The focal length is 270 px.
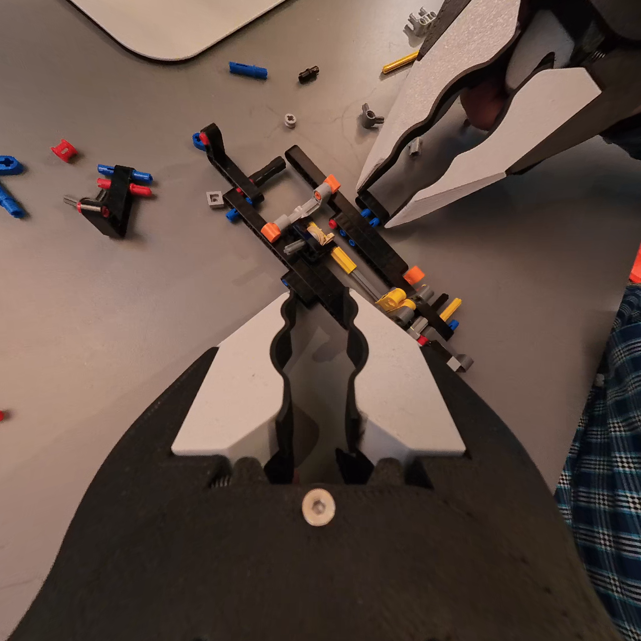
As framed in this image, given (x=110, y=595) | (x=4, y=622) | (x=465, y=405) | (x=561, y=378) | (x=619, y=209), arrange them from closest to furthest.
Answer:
(x=110, y=595) → (x=465, y=405) → (x=4, y=622) → (x=561, y=378) → (x=619, y=209)

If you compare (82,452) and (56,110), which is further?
(56,110)

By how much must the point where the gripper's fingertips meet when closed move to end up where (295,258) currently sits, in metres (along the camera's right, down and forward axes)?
(-0.014, -0.019, 0.000)

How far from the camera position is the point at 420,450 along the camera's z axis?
0.062m

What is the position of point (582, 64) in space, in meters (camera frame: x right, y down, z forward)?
(0.114, -0.112, 0.117)

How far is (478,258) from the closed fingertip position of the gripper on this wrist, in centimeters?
12.6

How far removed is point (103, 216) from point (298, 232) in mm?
90

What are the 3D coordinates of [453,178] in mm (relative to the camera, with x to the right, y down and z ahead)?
(70, -75, 142)

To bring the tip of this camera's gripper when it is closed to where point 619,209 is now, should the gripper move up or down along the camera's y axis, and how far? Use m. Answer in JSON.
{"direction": "up", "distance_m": 0.086}

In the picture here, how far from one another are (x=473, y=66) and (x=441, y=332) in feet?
0.431

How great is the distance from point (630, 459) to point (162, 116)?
0.339m

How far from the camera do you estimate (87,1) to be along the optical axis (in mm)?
156

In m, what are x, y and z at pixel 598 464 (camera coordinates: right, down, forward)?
(0.182, 0.094, 0.176)

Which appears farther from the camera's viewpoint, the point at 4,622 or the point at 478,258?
the point at 478,258

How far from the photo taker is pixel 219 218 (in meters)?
0.154

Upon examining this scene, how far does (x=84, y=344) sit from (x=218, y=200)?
0.327 ft

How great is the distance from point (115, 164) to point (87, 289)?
7.1cm

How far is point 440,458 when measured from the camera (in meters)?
0.061

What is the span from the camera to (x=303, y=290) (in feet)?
0.492

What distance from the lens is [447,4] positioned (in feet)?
0.401

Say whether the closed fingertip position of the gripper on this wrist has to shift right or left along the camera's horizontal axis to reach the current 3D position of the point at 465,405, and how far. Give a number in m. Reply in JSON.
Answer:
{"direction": "right", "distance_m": 0.039}

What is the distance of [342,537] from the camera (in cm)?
4.5

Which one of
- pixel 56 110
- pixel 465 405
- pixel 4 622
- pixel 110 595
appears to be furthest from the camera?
pixel 56 110

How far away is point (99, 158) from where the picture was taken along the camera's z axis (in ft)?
0.473

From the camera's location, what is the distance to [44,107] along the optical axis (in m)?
0.142

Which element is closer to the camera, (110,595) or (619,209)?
(110,595)

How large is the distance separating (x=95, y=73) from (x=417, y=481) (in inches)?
9.80
